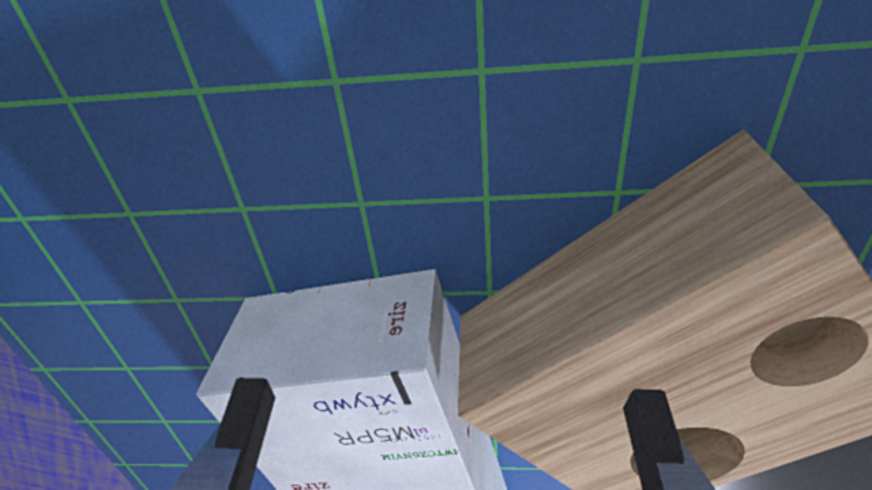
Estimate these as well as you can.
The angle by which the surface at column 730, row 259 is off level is 89°.
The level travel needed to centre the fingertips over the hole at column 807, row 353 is 106 mm.
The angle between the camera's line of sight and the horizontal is 52°.
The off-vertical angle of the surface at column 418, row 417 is 90°.
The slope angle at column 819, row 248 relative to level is 0°.
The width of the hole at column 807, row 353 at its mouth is 31 mm.
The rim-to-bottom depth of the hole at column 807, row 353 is 17 mm.
